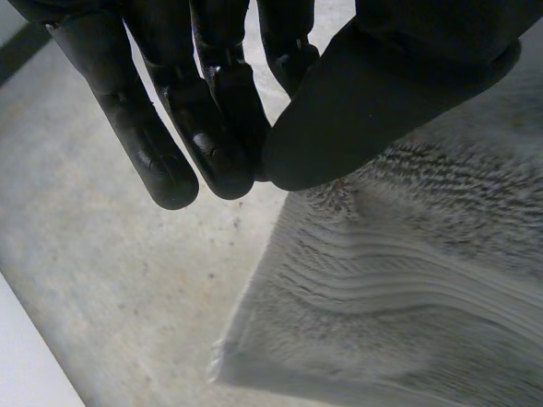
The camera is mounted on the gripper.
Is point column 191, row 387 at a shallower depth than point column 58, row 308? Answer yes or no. yes
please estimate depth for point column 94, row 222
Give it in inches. 30.5 inches
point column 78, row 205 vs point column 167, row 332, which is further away point column 78, row 205
